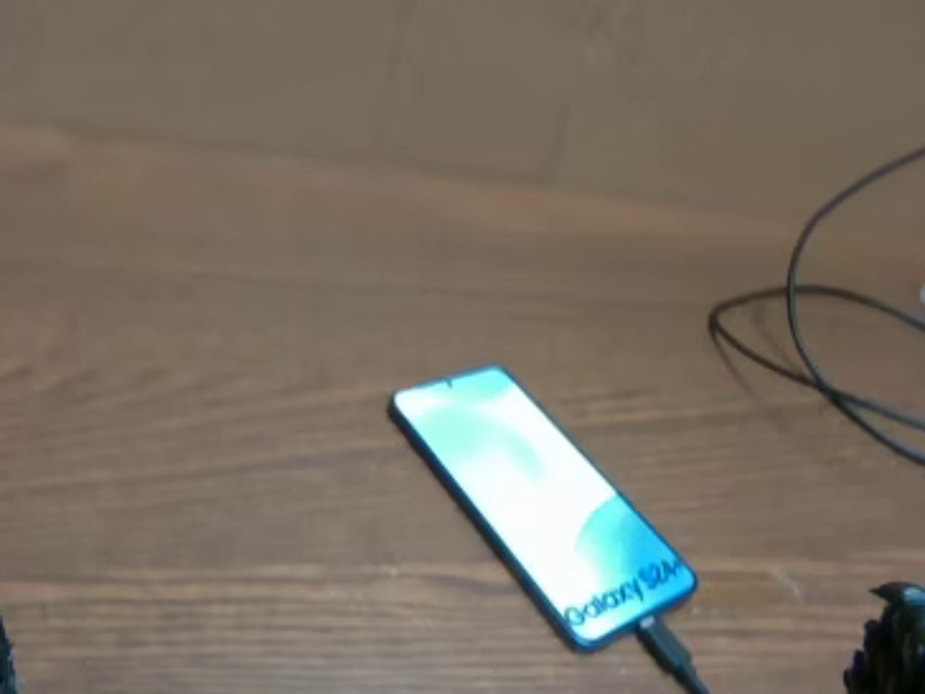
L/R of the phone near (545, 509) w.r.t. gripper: right
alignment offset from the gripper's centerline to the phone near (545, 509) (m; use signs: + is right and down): 0.06, 0.16
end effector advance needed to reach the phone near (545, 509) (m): 0.24
